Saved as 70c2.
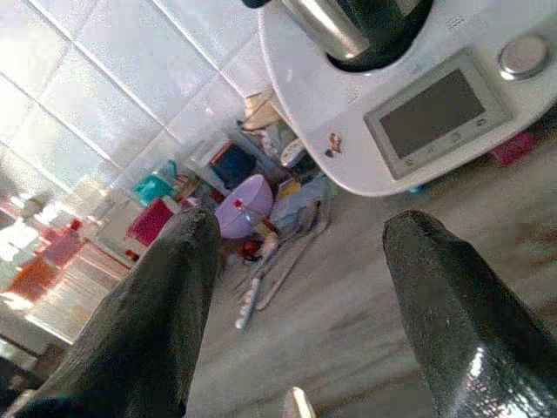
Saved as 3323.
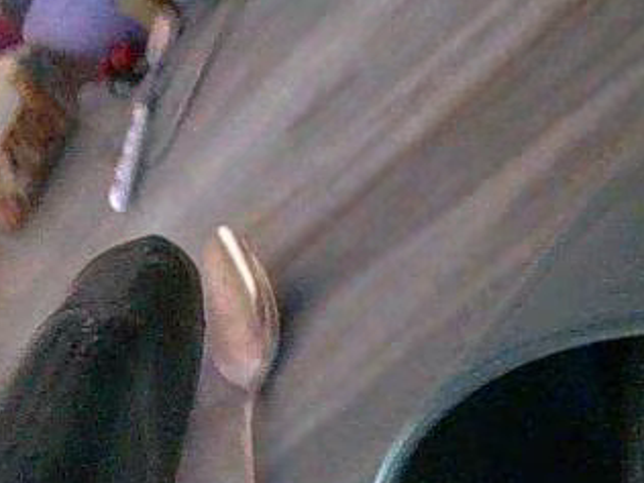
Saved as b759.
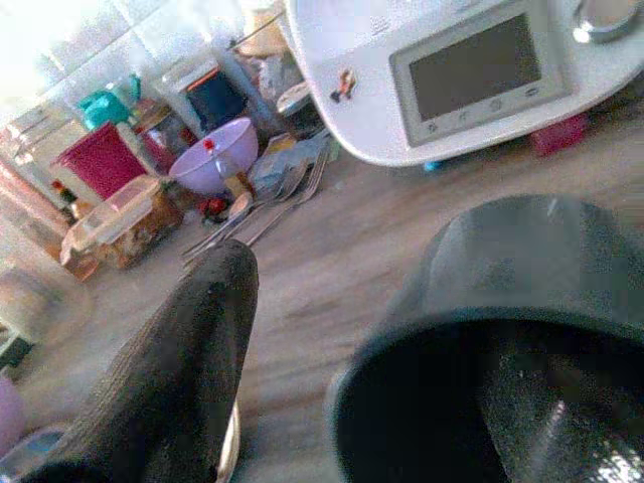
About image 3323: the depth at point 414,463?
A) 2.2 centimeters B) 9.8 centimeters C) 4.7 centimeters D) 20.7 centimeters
B
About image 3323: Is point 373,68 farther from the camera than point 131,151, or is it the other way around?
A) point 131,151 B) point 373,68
A
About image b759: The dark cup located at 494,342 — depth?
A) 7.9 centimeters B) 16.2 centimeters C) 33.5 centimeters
A
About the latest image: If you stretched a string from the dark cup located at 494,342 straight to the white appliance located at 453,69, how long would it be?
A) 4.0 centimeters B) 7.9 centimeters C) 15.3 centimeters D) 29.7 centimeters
D
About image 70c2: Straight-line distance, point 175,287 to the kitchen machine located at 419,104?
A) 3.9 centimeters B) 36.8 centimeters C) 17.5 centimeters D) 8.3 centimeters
B
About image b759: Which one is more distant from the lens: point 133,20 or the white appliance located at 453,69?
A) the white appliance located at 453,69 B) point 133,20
B
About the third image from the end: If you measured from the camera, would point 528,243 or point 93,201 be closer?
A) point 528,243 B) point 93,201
A
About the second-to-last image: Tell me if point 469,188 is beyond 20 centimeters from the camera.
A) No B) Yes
B
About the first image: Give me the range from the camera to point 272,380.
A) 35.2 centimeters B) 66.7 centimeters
A
